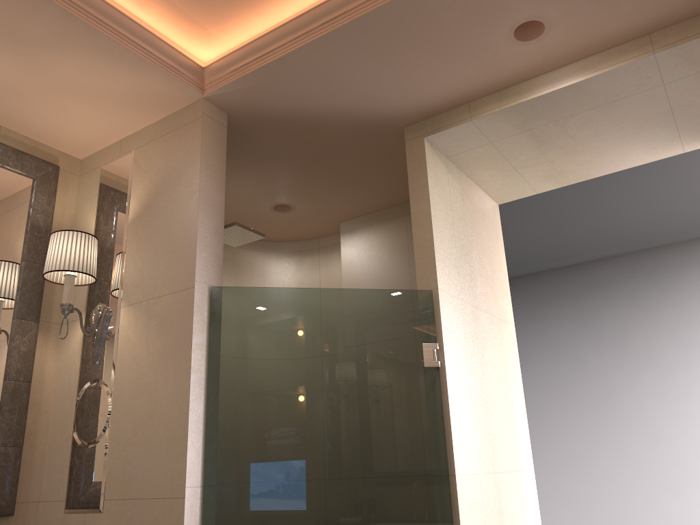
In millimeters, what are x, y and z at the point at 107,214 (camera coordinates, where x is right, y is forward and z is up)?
(-941, 2355, 185)

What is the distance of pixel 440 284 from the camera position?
2.20 metres

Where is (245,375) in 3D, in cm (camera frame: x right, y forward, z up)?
(-92, 536, -100)

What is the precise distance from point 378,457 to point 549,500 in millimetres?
1477

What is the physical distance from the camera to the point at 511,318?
9.18 ft

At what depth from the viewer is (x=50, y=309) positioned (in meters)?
2.33

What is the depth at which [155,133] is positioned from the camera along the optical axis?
7.61 ft

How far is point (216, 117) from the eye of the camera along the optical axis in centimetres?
224

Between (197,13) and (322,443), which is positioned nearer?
(197,13)

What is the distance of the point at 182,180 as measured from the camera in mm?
2147

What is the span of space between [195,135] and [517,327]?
133 inches

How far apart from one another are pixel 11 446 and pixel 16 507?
0.21 m

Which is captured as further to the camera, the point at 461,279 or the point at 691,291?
the point at 691,291

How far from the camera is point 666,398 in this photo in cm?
411

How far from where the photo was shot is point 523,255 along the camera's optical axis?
4.44 m

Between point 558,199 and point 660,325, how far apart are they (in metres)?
1.43

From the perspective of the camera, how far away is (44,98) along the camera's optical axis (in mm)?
2171

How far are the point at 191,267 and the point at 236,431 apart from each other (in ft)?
11.2

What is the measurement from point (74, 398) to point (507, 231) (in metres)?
2.80

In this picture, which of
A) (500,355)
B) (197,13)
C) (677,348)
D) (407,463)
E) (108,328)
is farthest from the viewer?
(407,463)

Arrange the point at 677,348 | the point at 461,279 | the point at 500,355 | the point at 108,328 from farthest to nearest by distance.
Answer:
the point at 677,348
the point at 500,355
the point at 461,279
the point at 108,328

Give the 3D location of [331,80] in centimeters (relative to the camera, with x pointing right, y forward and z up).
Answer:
(-6, 214, 64)

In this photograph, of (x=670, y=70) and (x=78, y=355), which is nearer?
(x=670, y=70)
